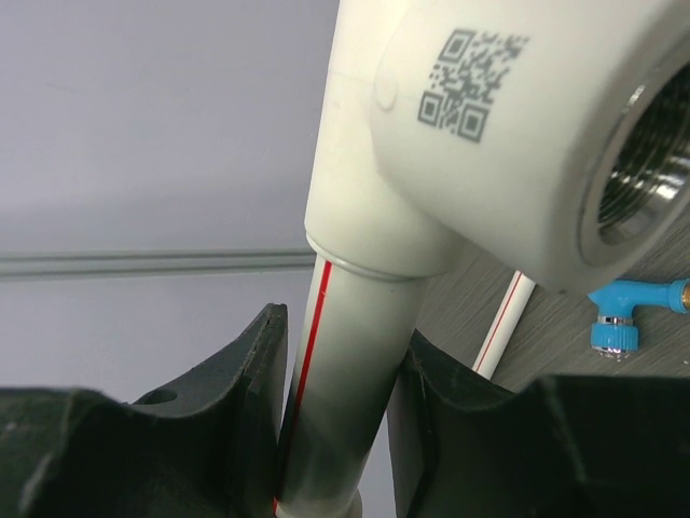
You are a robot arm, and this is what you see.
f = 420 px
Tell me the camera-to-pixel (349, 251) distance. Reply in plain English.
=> Estimated at 8.1cm.
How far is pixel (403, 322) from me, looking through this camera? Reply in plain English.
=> About 9.1cm from the camera.
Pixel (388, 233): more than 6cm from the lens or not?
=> Yes
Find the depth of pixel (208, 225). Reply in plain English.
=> 65.6cm from the camera.
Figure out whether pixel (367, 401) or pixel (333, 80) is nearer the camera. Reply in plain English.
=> Pixel (333, 80), it seems.
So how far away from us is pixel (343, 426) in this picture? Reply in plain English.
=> 10.3cm.
